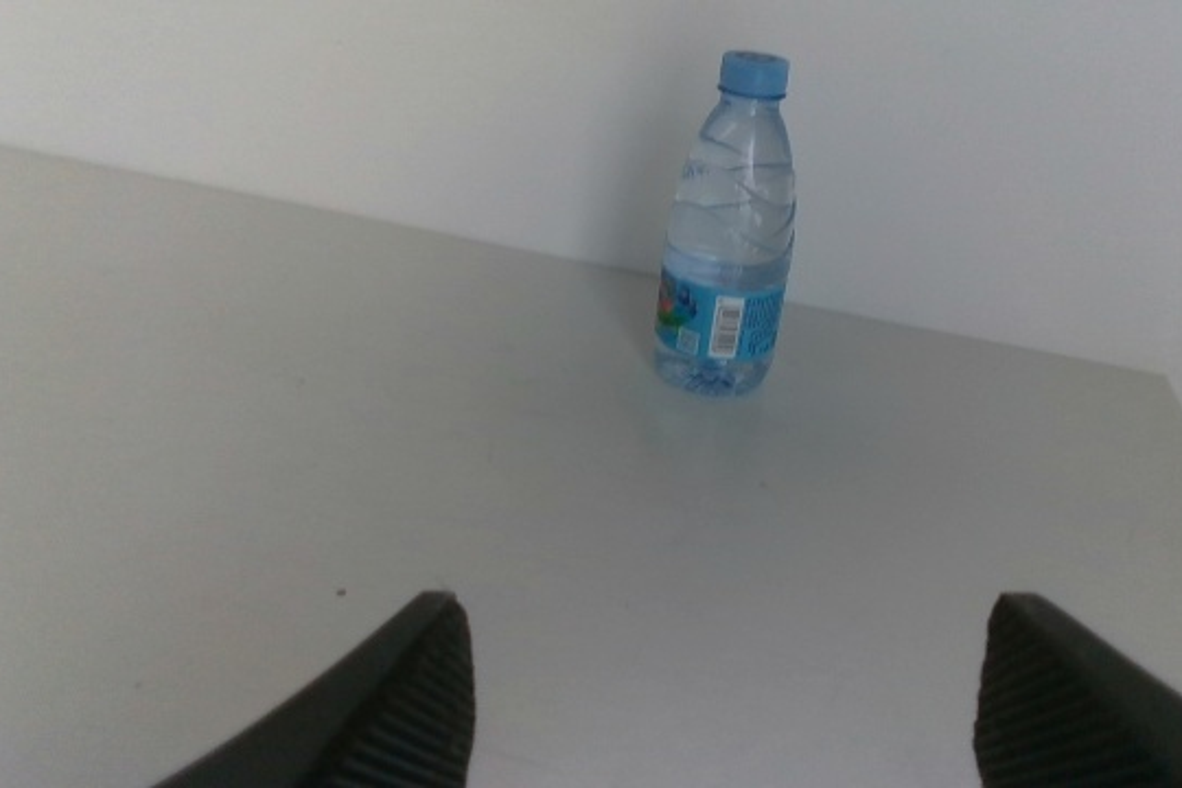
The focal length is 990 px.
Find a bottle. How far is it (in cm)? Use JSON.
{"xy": [727, 255], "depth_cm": 48.6}
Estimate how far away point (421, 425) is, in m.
0.465
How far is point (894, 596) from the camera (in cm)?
39.7
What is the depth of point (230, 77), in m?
0.648
